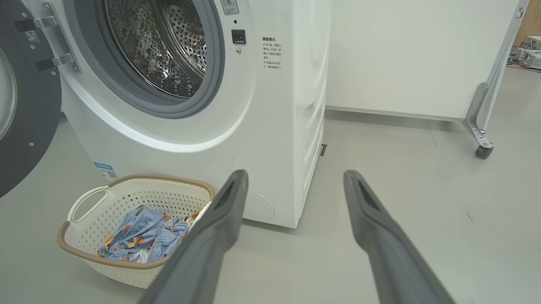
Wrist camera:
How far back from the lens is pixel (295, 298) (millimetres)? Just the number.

472

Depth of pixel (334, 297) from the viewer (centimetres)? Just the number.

46.6

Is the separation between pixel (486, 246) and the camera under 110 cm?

Yes.

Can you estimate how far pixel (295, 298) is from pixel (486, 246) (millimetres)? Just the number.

485

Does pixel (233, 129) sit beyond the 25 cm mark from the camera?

Yes.

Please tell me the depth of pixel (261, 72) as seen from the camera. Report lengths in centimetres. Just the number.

40.6

